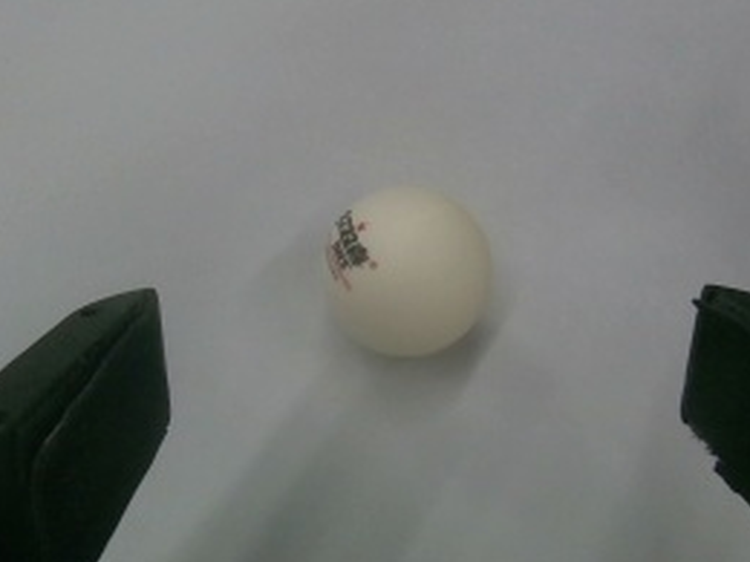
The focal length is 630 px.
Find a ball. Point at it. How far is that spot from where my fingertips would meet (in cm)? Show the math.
Where the fingertips would meet: at (417, 321), depth ≈ 11.4 cm
Ball: at (411, 272), depth ≈ 13.1 cm
Forward = object depth - fingertip depth = 13.1 - 11.4 = 1.7 cm
Right of the fingertips ≈ 0.0 cm
Down from the fingertips ≈ -0.9 cm
Total distance = √(forward² + right² + down²) = √(1.7² + 0.0² + (-0.9)²) = 1.9 cm
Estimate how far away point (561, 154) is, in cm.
20.8
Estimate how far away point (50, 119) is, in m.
0.195
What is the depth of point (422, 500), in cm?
13.8
